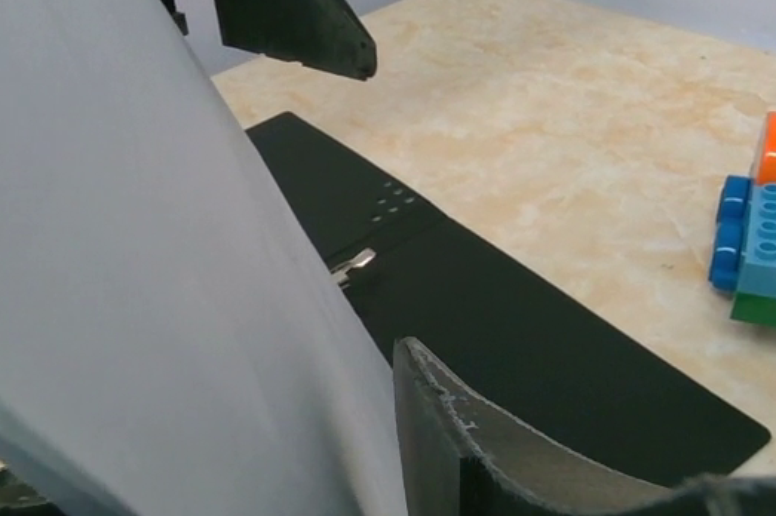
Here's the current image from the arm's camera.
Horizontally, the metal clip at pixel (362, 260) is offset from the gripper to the right.
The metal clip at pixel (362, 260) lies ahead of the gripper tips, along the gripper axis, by 8 in.
